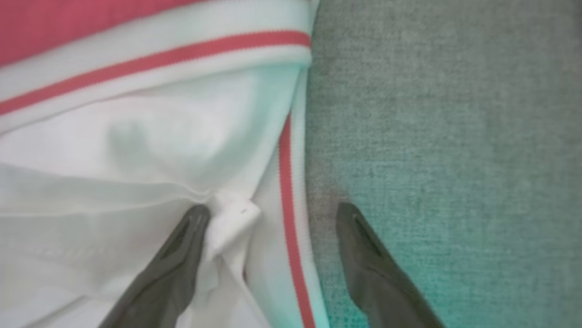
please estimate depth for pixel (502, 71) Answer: approx. 3.8 inches
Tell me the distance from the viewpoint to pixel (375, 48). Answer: approx. 3.8 inches
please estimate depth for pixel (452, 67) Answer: approx. 3.8 inches
